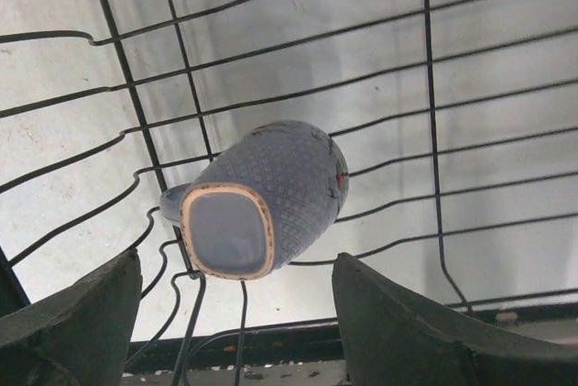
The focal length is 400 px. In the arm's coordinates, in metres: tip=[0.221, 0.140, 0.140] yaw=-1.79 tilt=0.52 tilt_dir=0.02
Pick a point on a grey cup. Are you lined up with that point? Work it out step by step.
Grey cup: at (257, 207)
Going straight down, the gripper lands at: (239, 250)
Offset right in the picture ~ 0.007 m
Offset up in the picture ~ 0.019 m
Picture right, in the arm's axes = (cos(yaw), sin(yaw)) = (cos(-1.79), sin(-1.79)) = (-0.217, -0.976)
Picture up, in the arm's axes = (-sin(yaw), cos(yaw)) = (0.976, -0.217)
Move = offset right * picture right + offset up * picture up = 0.007 * (-0.217, -0.976) + 0.019 * (0.976, -0.217) = (0.017, -0.011) m
Target = tip + move = (0.221, 0.140) + (0.017, -0.011) = (0.238, 0.129) m
Distance to move = sqrt(0.017**2 + (-0.011)**2) = 0.02025 m
Lined up (within 0.02 m)? 0.02025 >= 0.02, so no
